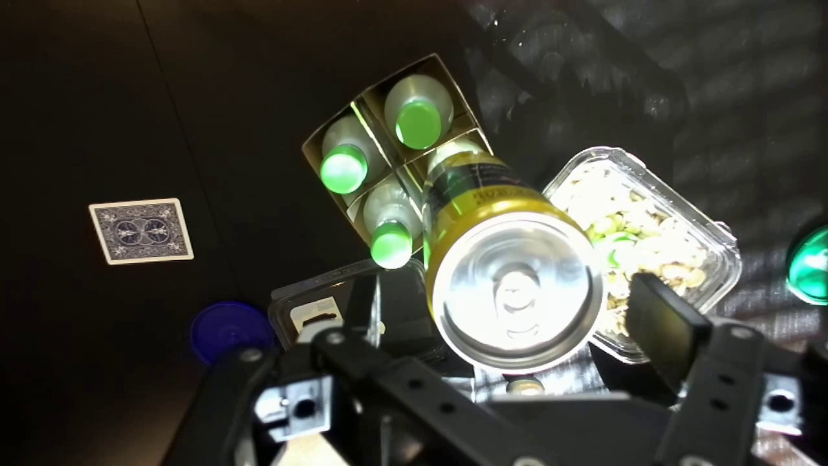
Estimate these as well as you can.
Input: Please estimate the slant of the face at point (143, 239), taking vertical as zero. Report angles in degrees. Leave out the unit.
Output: 90
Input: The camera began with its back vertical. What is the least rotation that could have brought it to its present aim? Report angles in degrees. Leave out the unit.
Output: 70
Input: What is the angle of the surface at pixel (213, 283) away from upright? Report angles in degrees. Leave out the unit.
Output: 90
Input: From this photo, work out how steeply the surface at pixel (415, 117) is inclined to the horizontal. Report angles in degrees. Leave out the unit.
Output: 18
